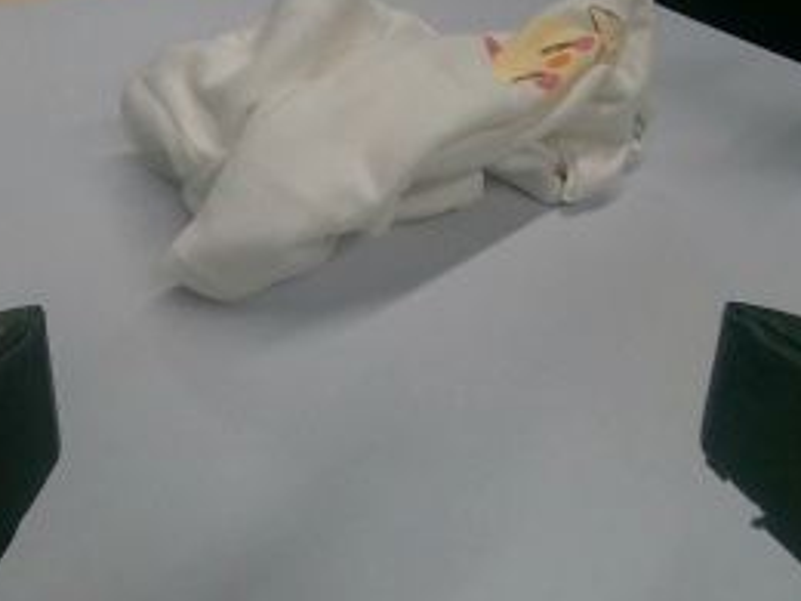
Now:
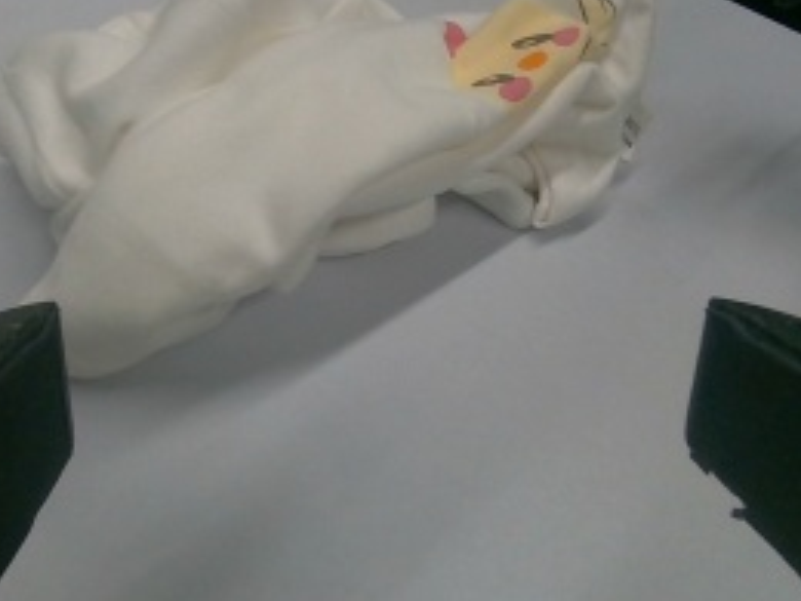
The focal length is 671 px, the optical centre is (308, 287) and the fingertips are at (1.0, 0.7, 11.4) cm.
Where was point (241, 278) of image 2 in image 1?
[352, 213]
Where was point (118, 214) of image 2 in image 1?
[257, 166]
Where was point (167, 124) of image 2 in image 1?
[287, 104]
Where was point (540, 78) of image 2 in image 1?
[566, 74]
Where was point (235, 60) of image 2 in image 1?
[326, 62]
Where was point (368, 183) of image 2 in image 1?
[443, 145]
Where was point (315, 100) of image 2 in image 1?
[397, 85]
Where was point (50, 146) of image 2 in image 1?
[189, 125]
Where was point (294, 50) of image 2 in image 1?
[374, 52]
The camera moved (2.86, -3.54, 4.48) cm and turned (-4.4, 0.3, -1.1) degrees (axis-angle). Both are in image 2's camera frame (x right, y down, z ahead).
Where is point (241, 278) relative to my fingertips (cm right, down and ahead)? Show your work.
Match in image 1: (352, 213)
Lens distortion: small
With the camera's turn undone = (352, 213) rotated by (4.4, -0.3, 1.1) degrees = (351, 161)
Shift in y = 161 − 278 = -117 px
Pixels from centre = 161 − 287 = -126 px
Depth = (focal length × move down − pixels from centre × move ahead) / shift = (671 × (-3.54) − (-126) × 4.48) / (-117) = (-2375.34 − (-564.48)) / (-117) = -1810.86 / (-117) = 15.5 cm
Right of the camera = (x − centre x) × depth / focal length = (241 − 308) × 15.5 / 671 = -1.5 cm
Down from the camera = (y − centre y) × depth / focal length = (278 − 287) × 15.5 / 671 = -0.2 cm
Offset = (right, down, depth) − fingertips = (-1.5, -0.2, 15.5) − (1.0, 0.7, 11.4) = (-2.5, -0.9, 4.1) cm
Would closing now pinch that exact spot? no
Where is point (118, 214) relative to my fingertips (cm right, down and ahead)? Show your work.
Match in image 1: (257, 166)
Lens distortion: small
With the camera's turn undone = (257, 166) rotated by (4.4, -0.3, 1.1) degrees = (255, 111)
Shift in x = 255 − 118 = 137 px
Pixels from centre = 255 − 308 = -53 px
Depth = (focal length × move right − pixels from centre × move ahead) / shift = (671 × 2.86 − (-53) × 4.48) / 137 = (1919.06 − (-237.44)) / 137 = 2156.5 / 137 = 15.7 cm
Right of the camera = (x − centre x) × depth / focal length = (118 − 308) × 15.7 / 671 = -4.4 cm
Down from the camera = (y − centre y) × depth / focal length = (214 − 287) × 15.7 / 671 = -1.7 cm
Offset = (right, down, depth) − fingertips = (-4.4, -1.7, 15.7) − (1.0, 0.7, 11.4) = (-5.4, -2.4, 4.3) cm
Would closing now pinch that exact spot? no
